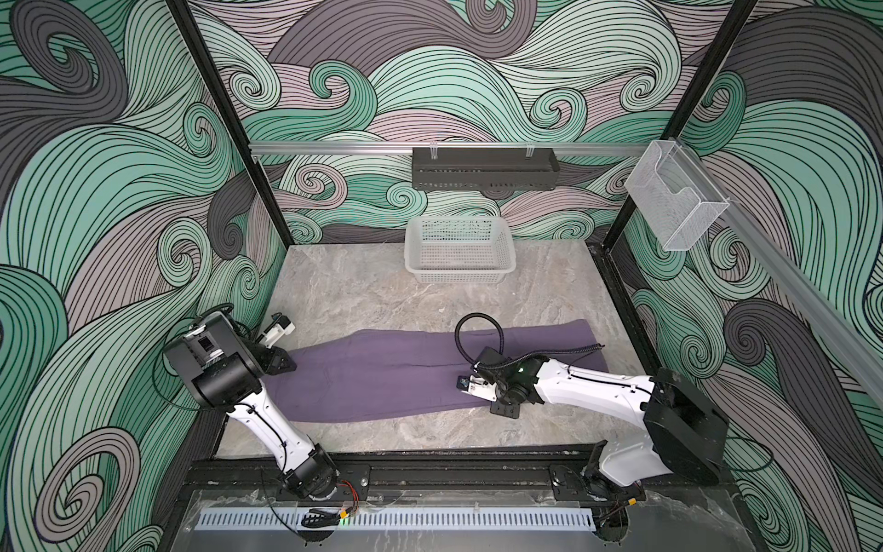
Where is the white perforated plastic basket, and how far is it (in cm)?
(437, 249), 121.9 cm
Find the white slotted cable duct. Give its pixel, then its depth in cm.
(532, 523), 70.4 cm
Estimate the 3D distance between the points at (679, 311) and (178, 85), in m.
1.37
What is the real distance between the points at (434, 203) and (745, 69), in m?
0.82
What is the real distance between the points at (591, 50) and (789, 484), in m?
1.00
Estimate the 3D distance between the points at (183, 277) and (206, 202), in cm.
20.2
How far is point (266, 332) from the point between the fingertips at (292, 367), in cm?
13.6
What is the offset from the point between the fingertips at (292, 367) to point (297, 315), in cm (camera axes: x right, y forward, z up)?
-3.7, 12.4, 12.7
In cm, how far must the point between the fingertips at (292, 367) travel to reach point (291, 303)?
23.8
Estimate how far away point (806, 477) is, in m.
0.61
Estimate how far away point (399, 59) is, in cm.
81.6
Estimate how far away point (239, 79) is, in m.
0.85
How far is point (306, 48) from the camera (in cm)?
79.5
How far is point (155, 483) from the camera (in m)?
0.68
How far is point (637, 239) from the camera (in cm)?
111.5
